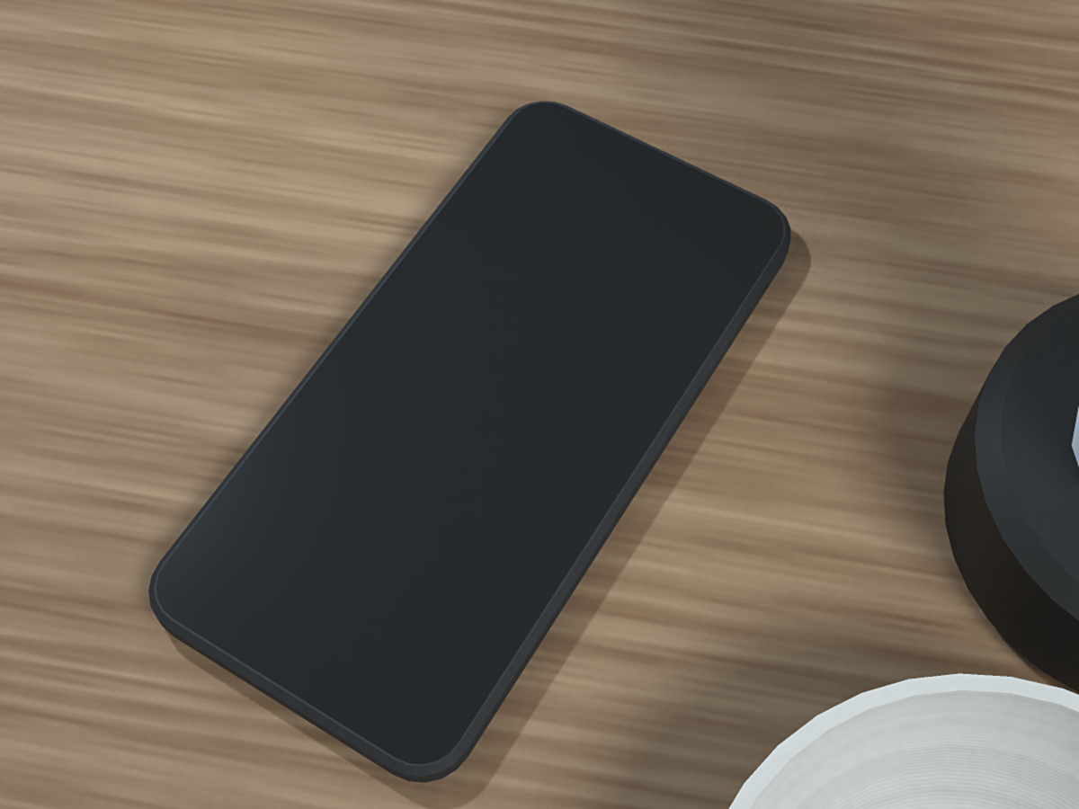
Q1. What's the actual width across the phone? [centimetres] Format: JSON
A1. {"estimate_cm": 7.5}

